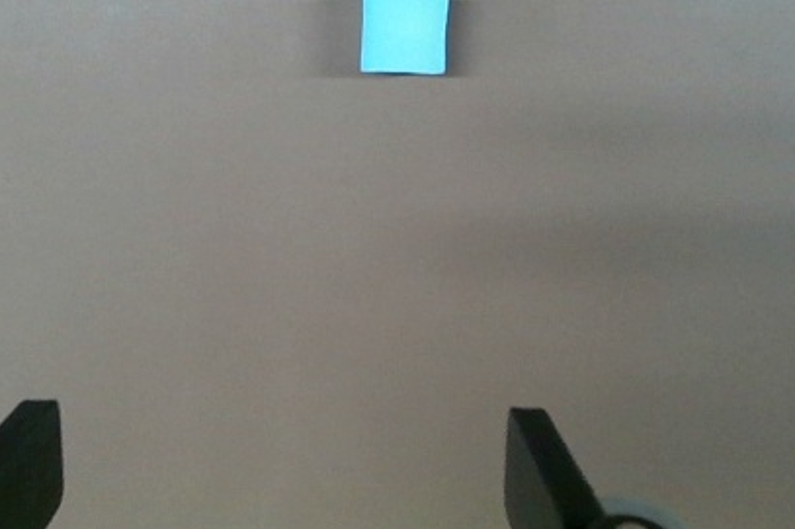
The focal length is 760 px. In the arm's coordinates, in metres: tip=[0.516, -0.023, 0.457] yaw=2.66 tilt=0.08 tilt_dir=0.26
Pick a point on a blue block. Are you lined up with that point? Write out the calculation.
Blue block: pixel (401, 20)
Spot straight below the gripper: (351, 162)
Offset right in the image ≈ 0.039 m
Offset up in the image ≈ 0.111 m
Image right, in the arm's axes = (cos(yaw), sin(yaw)) = (cos(2.66), sin(2.66)) = (-0.886, 0.463)
Image up, in the arm's axes = (-sin(yaw), cos(yaw)) = (-0.463, -0.886)
Move = offset right × image right + offset up × image up = 0.039 × (-0.886, 0.463) + 0.111 × (-0.463, -0.886) = (-0.086, -0.080) m
Goal = tip + move = (0.516, -0.023) + (-0.086, -0.080) = (0.430, -0.103) m
Distance to move = √((-0.086)² + (-0.080)²) = 0.117 m
Lined up (within 0.02 m)? 0.117 ≥ 0.02, so no
